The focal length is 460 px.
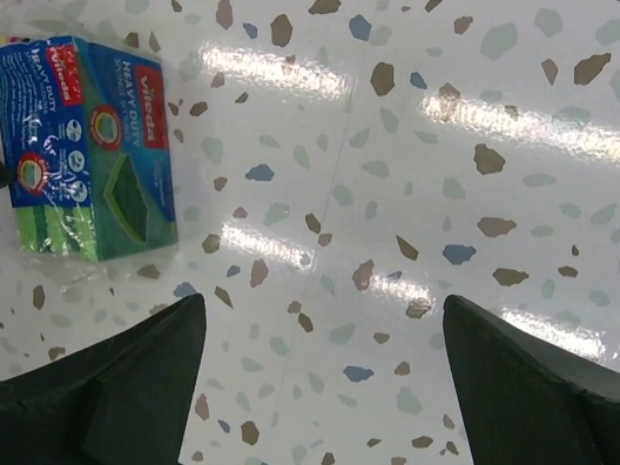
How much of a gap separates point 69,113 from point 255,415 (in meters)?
0.227

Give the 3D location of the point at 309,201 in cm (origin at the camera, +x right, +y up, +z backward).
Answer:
(0.0, 2.0, -29.7)

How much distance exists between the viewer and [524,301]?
0.264 m

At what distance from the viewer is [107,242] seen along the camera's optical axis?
26.8 centimetres

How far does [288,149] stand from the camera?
0.297 metres

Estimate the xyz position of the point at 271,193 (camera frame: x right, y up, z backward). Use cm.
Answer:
(-2.5, 2.5, -30.4)

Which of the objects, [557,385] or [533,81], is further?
[533,81]

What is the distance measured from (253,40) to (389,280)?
173 millimetres

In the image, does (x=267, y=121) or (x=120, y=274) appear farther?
(x=120, y=274)

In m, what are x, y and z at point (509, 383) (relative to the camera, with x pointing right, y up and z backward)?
(0.041, -0.031, -0.093)

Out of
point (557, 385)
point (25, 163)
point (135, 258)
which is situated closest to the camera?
point (557, 385)

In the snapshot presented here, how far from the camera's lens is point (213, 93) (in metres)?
0.308

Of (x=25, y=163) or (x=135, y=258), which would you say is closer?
(x=25, y=163)

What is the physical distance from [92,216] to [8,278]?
0.599ft

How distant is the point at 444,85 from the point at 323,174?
88 mm

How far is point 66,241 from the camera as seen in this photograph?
10.62 inches

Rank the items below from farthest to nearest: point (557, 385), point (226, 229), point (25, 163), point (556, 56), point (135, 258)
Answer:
1. point (135, 258)
2. point (226, 229)
3. point (25, 163)
4. point (556, 56)
5. point (557, 385)

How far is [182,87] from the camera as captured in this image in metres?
0.314

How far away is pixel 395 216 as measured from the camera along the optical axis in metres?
0.282

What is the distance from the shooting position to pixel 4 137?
27.0 cm

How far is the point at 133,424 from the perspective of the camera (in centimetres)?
9.3

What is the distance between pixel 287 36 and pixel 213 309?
0.187 metres

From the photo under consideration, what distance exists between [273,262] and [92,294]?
0.154 meters
